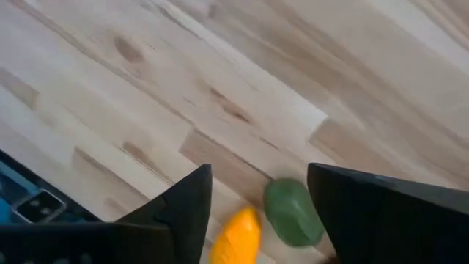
Will a move to the left bring the gripper farther from the mango at <236, 238>? No
Hey, can you tell whether the gripper is left or right of the green fruit at <294, 213> in this picture? Left
Is 0.06 meters of forward travel enough to carry the fingertips beyond the point where they line up with the green fruit at <294, 213>? No
